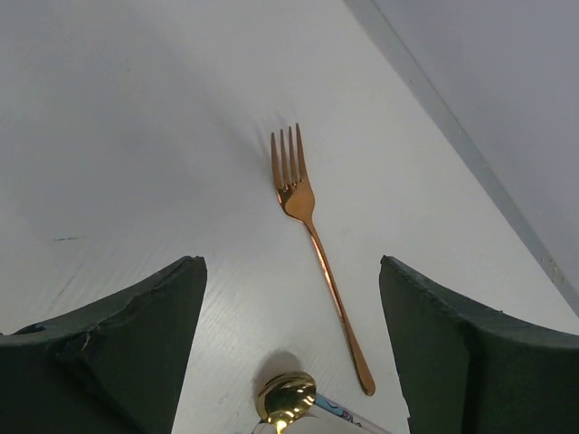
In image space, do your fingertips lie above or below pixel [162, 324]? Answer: above
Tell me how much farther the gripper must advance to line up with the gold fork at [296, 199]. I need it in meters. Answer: 0.073 meters
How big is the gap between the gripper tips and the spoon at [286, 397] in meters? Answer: 0.118 meters
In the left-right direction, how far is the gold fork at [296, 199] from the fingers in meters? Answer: 0.003 meters to the right
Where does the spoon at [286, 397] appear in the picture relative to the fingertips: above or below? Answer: below
